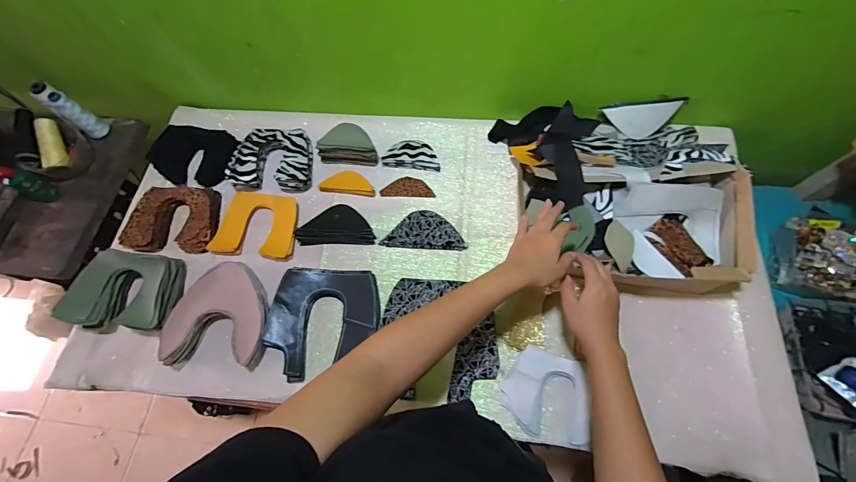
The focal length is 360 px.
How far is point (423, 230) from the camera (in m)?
0.666
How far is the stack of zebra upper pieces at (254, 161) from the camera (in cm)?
73.4
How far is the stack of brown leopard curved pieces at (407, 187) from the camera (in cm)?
72.3
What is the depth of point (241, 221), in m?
0.677
